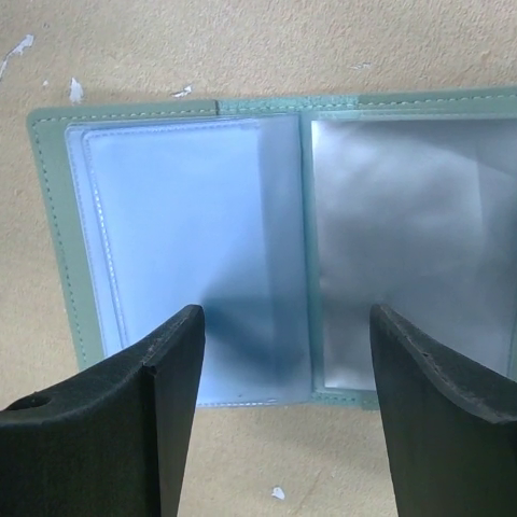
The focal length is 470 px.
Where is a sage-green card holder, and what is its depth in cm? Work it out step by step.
Location: (290, 210)
Edge pixels: (322, 96), (336, 403)
Size in the image = √((336 − 322)² + (403 − 96)²) = 307 px
Physical size ≈ 10.3 cm
Distance = focal length × physical size / size in the image = 470 × 10.3 / 307 = 15.8 cm
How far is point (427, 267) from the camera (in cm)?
14.5
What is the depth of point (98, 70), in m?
0.147
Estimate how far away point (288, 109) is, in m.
0.140
